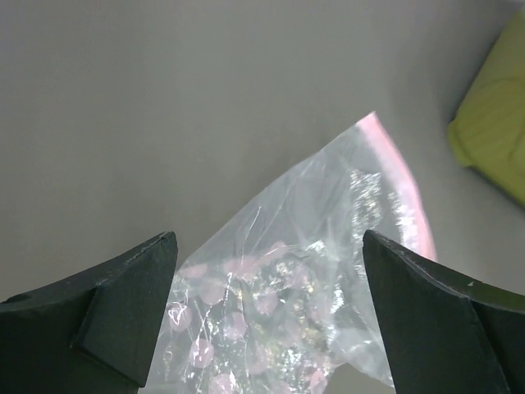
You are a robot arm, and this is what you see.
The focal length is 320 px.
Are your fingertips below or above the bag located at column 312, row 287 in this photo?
above

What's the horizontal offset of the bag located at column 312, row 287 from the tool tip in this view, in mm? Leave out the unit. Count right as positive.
+47

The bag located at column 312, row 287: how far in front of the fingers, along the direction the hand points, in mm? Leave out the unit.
67

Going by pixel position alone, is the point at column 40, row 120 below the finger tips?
no

